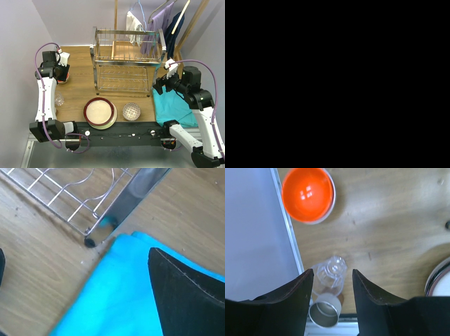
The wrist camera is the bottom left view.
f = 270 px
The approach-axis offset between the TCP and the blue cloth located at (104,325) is 5 cm.
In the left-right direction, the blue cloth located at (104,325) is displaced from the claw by 3 cm to the right.
